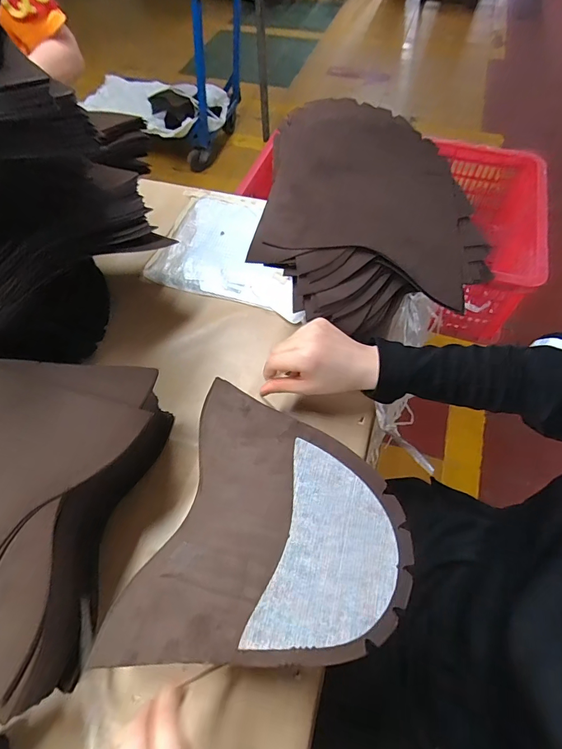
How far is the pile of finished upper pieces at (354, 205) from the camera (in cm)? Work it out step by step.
Endpoints: (365, 103), (365, 343)
Real size ≈ 30.9 cm
Size in the image = 343 - 103 = 240 px
Focal length ≈ 390 px
Depth = focal length · real size / size in the image = 390 · 30.9 / 240 = 50.2 cm
